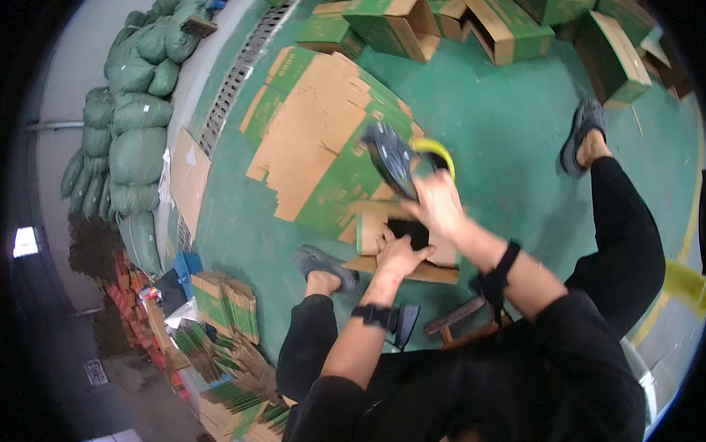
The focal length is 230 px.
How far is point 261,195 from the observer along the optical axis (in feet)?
3.092

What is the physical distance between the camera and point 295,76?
0.598m

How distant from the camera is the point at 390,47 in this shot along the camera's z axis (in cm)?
58.8

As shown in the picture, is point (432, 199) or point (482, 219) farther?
point (482, 219)

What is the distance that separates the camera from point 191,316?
106.2 cm

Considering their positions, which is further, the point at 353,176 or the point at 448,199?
the point at 353,176

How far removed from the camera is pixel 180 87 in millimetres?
1645

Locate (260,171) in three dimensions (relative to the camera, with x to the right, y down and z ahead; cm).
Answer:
(-26.9, -14.4, 63.0)

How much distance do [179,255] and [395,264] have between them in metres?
1.634

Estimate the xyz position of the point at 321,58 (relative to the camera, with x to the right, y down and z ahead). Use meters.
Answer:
(-0.086, -0.419, 0.494)

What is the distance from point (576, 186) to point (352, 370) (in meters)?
0.668

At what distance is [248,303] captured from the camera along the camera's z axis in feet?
3.174

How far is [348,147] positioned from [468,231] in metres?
0.358

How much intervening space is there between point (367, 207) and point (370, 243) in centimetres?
7.9

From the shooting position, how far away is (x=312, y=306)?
60.3 centimetres

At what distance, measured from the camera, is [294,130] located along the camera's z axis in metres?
0.550

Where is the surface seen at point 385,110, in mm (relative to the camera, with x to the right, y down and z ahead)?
(79, -275, 529)

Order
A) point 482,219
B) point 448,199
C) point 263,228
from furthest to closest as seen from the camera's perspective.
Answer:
1. point 263,228
2. point 482,219
3. point 448,199

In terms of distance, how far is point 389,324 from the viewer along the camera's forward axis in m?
0.327

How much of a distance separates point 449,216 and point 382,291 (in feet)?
0.492

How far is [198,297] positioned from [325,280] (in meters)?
0.893

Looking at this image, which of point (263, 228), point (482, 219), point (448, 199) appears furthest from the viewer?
point (263, 228)
